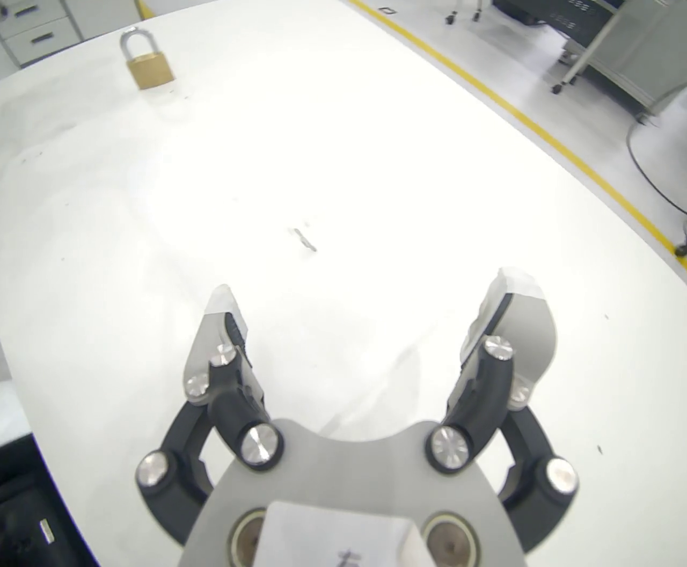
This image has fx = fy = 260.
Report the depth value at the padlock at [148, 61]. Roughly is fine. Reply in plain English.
In camera coordinates, the padlock at [148, 61] has a depth of 28 cm.
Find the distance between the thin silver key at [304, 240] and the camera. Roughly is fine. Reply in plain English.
From the lens, the thin silver key at [304, 240] is about 24 cm away.
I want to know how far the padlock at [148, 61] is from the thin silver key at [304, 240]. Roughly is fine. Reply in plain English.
The direct distance between the padlock at [148, 61] and the thin silver key at [304, 240] works out to 29 cm.
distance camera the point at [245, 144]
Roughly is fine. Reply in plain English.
The point at [245, 144] is at a depth of 27 cm.
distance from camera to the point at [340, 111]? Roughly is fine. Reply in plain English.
Seen from the camera, the point at [340, 111] lies at a depth of 31 cm.
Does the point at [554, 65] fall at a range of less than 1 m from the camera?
no
